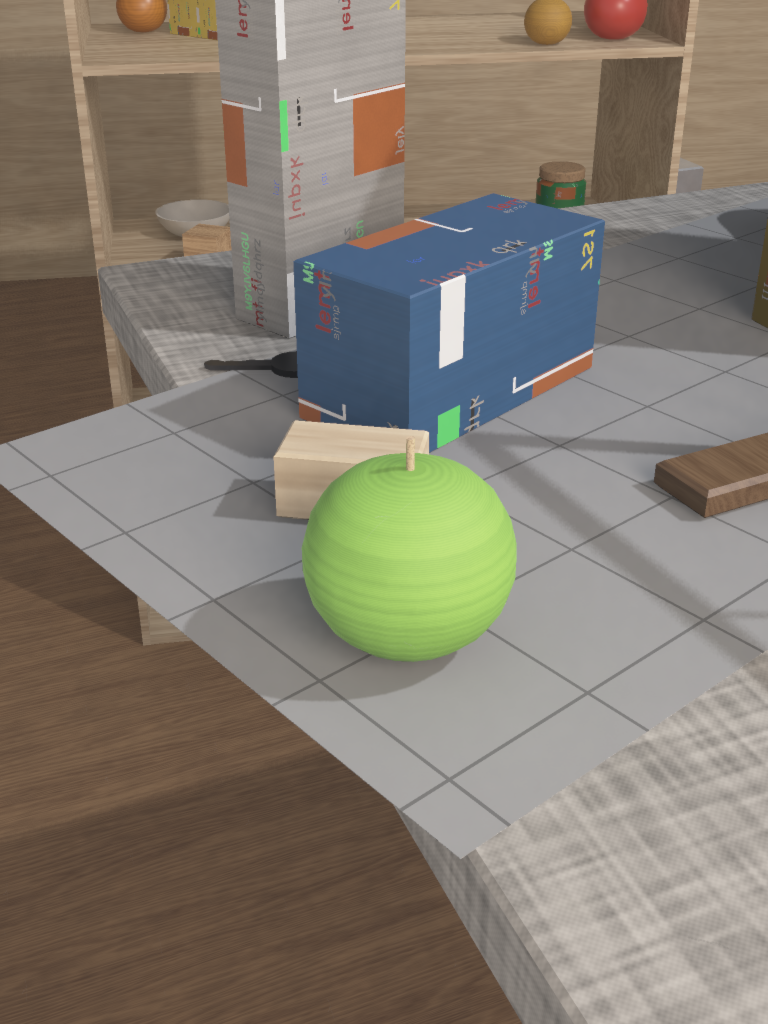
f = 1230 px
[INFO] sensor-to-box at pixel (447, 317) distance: 0.476 m
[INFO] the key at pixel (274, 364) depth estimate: 0.568 m
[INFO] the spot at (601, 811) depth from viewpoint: 0.324 m
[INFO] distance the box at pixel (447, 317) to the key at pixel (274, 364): 0.120 m
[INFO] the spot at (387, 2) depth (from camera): 0.575 m
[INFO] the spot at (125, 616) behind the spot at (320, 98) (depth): 1.415 m
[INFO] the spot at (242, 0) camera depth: 0.538 m
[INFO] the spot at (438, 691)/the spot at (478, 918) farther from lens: the spot at (438, 691)
